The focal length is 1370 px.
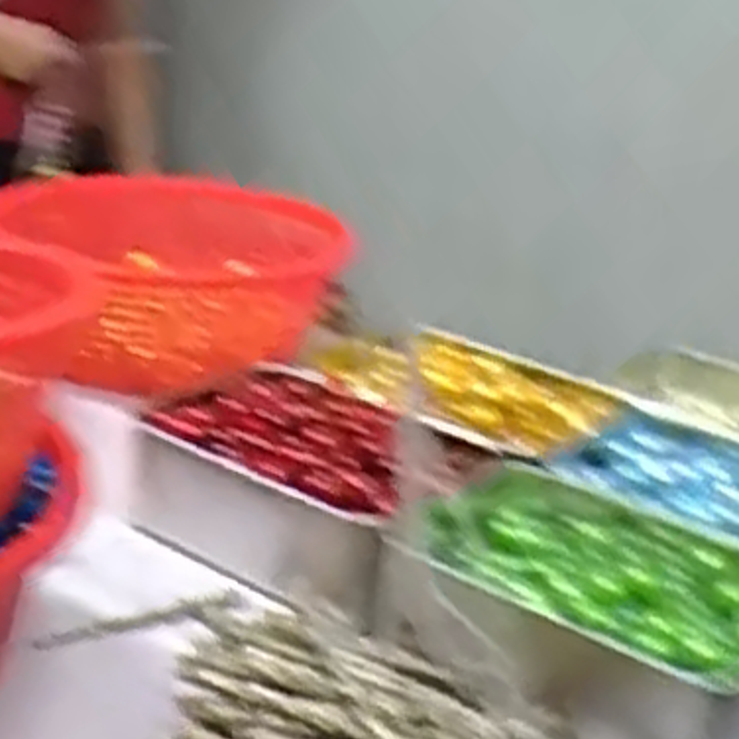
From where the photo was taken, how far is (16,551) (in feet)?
2.230

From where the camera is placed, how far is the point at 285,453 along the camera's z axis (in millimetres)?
945

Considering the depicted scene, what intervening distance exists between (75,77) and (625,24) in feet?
3.121

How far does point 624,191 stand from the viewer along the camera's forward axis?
2376mm

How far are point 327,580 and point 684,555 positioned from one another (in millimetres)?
230

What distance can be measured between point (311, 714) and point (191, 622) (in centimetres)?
16.6

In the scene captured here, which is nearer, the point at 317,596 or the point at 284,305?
the point at 317,596

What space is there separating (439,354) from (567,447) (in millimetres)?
125

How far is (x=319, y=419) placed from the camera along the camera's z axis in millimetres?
988

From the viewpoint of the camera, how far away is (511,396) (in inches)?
42.03

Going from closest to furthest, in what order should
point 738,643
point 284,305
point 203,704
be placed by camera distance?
point 203,704
point 738,643
point 284,305

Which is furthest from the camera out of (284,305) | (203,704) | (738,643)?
(284,305)

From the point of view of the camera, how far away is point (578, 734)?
816 mm

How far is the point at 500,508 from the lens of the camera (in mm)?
932

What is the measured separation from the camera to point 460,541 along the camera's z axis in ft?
2.826

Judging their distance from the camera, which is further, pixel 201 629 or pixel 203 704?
pixel 201 629

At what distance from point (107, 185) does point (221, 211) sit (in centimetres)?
11.7

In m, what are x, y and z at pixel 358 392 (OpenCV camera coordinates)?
(-0.009, 0.017, 1.045)

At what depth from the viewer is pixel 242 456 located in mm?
941

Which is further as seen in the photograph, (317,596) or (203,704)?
(317,596)

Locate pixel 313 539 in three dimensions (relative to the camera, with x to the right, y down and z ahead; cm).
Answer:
(-3.8, 11.4, 91.2)

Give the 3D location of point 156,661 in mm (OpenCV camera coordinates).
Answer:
(-134, 184, 849)

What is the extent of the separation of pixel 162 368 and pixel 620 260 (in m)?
1.375
